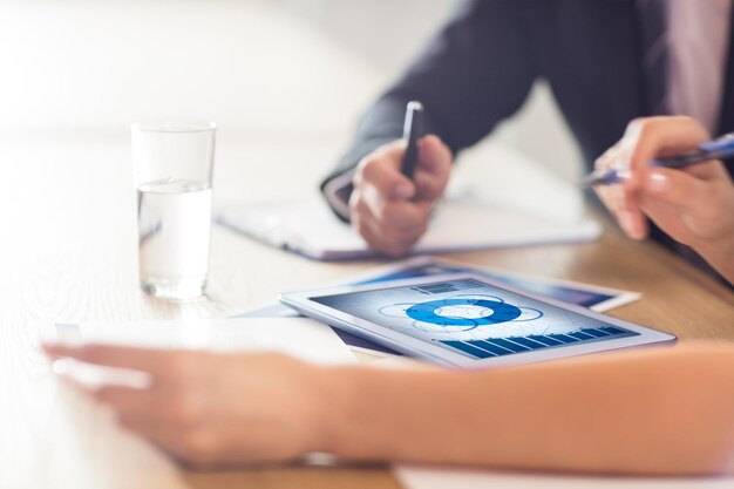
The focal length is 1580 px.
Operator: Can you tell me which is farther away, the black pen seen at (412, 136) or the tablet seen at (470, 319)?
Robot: the black pen
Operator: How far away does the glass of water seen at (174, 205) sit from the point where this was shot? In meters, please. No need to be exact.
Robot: around 1.12 m
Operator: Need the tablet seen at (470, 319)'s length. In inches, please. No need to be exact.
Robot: around 10 in
